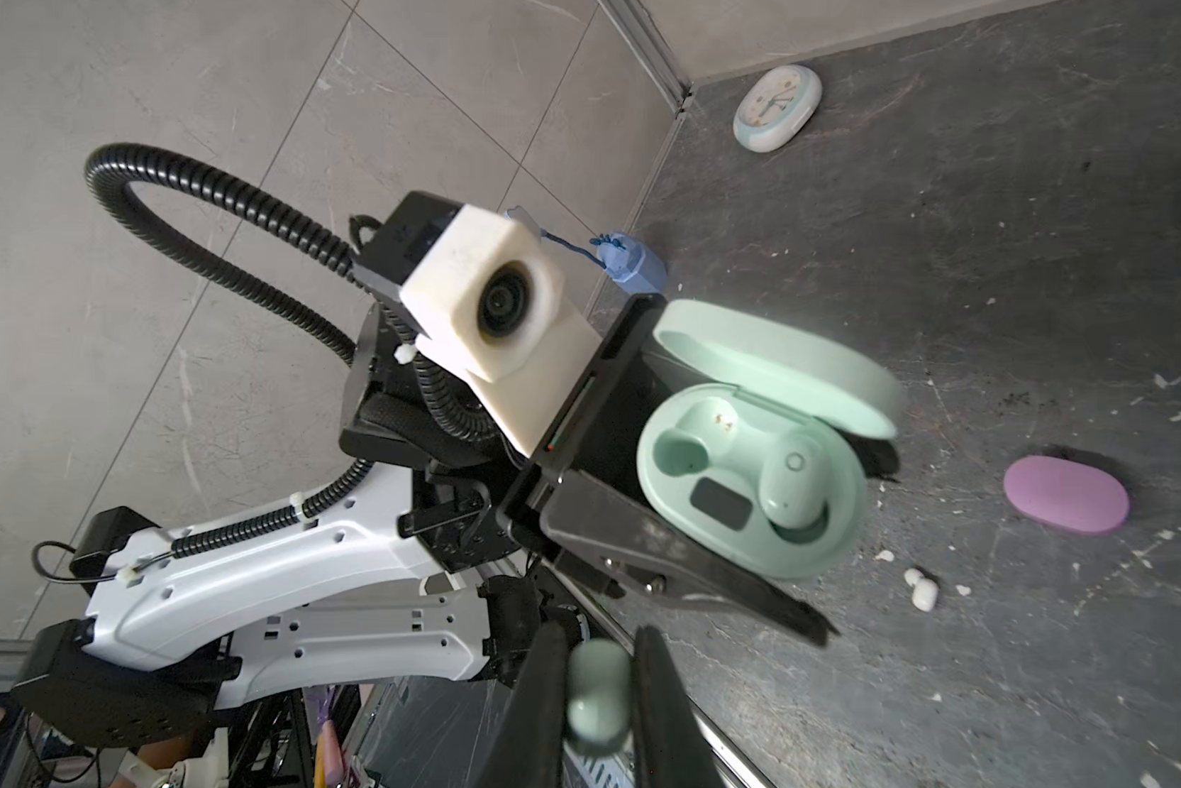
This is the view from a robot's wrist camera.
The charging case located at x=752, y=480: how wide? -> The charging case located at x=752, y=480: about 5.5cm.
Compute the depth of the empty socket located at x=681, y=453 in camera coordinates. -> Looks like 13.4cm.
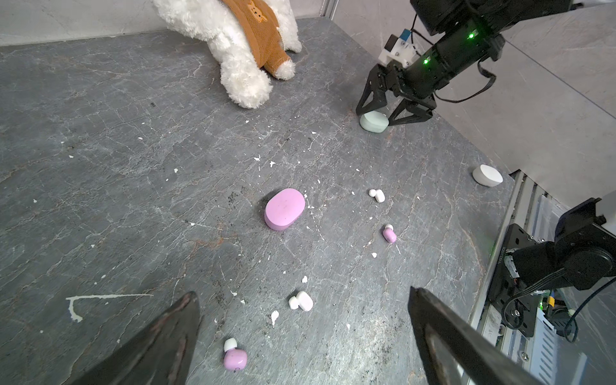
The closed pink charging case located at x=285, y=208: how wide? -> The closed pink charging case located at x=285, y=208: about 4.2cm.
Compute the depth of the white case located at x=487, y=175 in camera coordinates. -> Looks like 47.1cm.
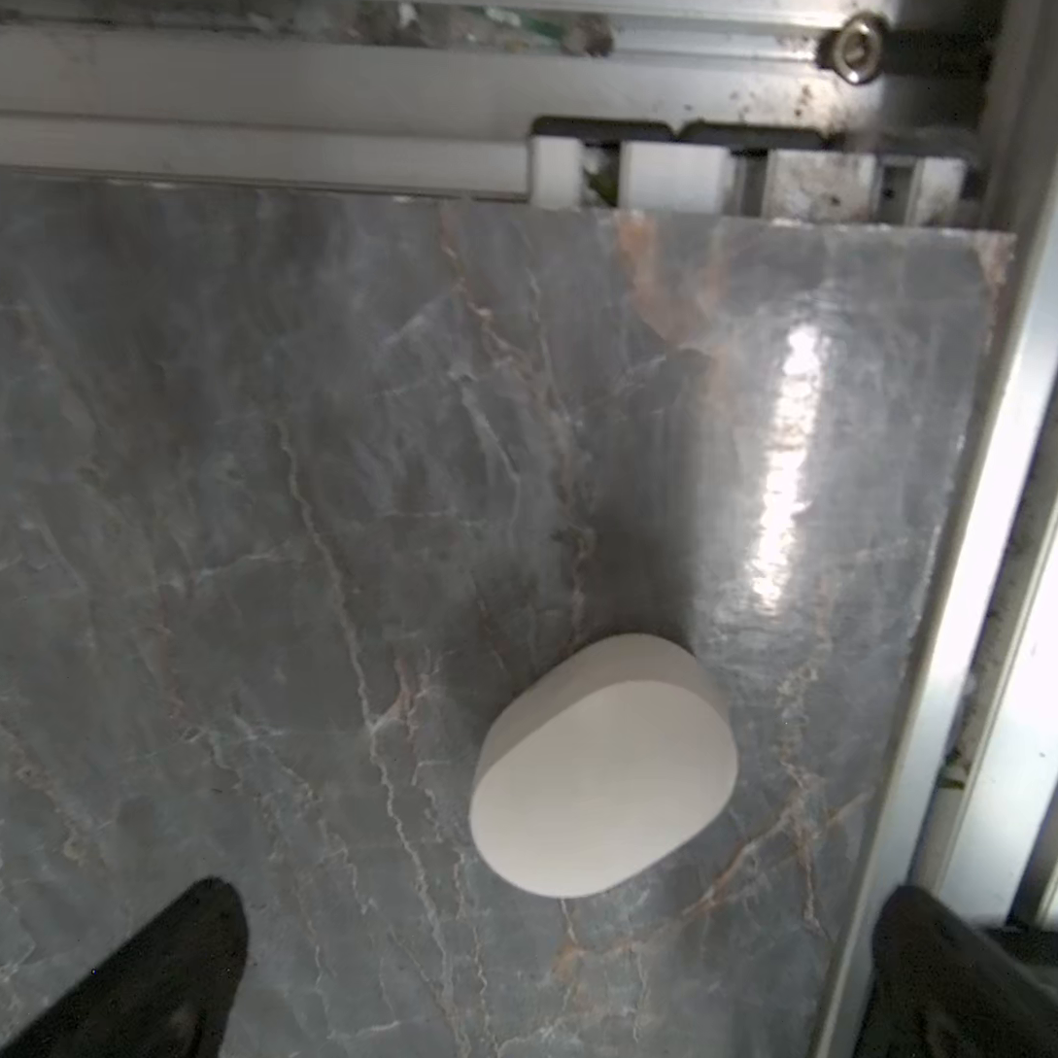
The white case located at x=604, y=764: how wide? -> The white case located at x=604, y=764: about 6.0cm.
Compute the depth of the white case located at x=604, y=764 in camera coordinates. -> Looks like 13.3cm.
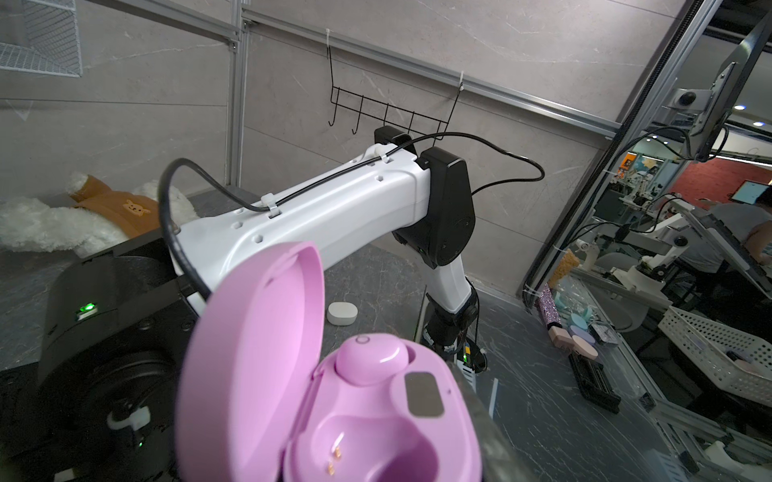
The seated earbud located at x=370, y=361: how wide? -> The seated earbud located at x=370, y=361: about 1.4cm.
Compute the depth of the seated earbud located at x=370, y=361 in camera coordinates. -> Looks like 7.5cm.
